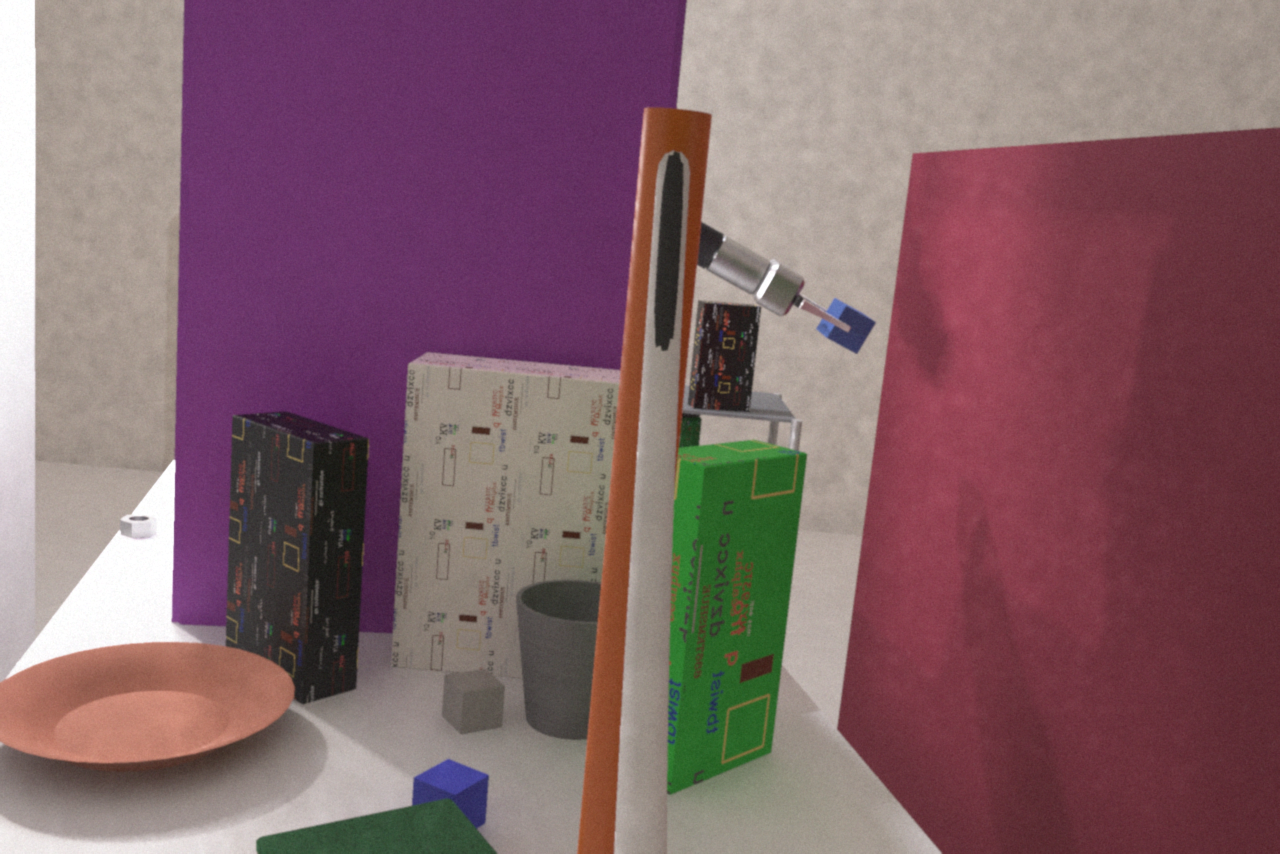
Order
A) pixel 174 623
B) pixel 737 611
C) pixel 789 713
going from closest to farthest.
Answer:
pixel 737 611 < pixel 789 713 < pixel 174 623

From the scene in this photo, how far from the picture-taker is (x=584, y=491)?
0.74m

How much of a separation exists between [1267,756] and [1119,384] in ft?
1.11

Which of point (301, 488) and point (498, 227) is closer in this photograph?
point (301, 488)

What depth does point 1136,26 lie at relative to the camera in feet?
13.13

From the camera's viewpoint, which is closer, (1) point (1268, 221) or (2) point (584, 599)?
(2) point (584, 599)

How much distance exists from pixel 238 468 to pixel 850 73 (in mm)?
3677

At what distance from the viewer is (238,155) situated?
0.75m

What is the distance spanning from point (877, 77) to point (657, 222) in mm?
3951

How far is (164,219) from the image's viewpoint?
4140mm

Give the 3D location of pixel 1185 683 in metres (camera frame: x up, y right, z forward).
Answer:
(-0.207, 0.441, 0.937)

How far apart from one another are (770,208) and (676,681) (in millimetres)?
3647

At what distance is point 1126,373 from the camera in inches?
40.57

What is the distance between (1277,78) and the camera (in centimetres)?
403.0

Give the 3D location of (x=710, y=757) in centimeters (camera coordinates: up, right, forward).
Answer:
(-18.4, 3.9, 64.6)

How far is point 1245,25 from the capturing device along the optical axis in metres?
4.00

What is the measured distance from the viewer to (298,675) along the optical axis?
27.34 inches
